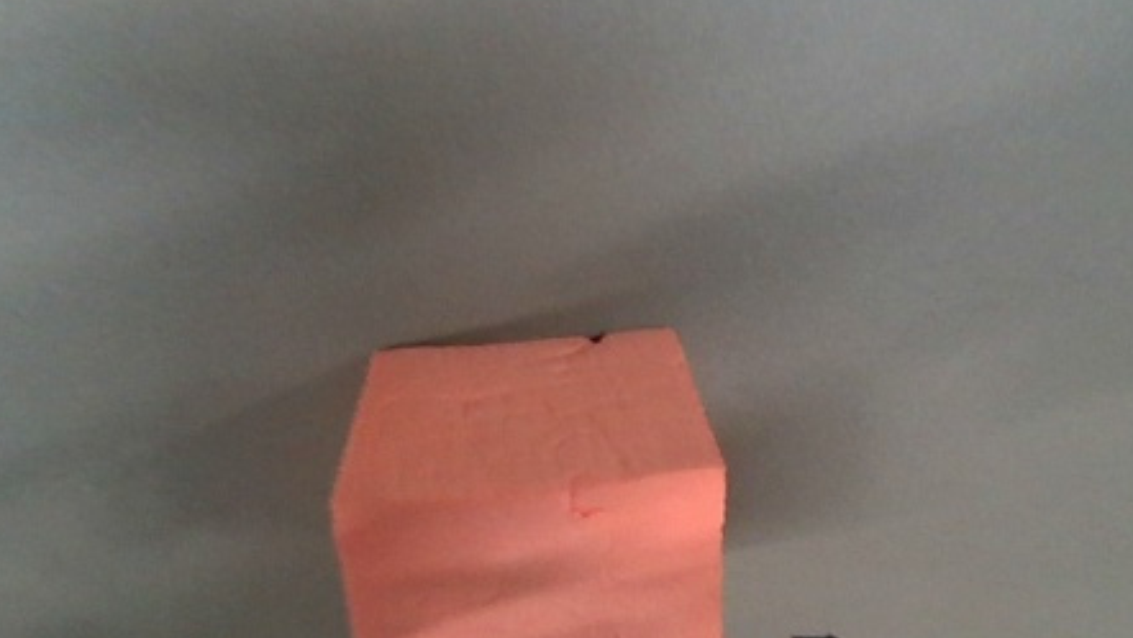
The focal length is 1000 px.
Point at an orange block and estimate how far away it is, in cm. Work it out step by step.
Location: (526, 506)
Opposite edges: (345, 574), (718, 546)
Size in pixels = sqrt((718 - 345)^2 + (574 - 546)^2) = 374 px
Physical size: about 6.1 cm
Distance = focal length * physical size / size in pixels = 1000 * 6.1 / 374 = 16.3 cm
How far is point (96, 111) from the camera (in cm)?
19.1
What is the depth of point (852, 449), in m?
0.226
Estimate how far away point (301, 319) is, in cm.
20.8
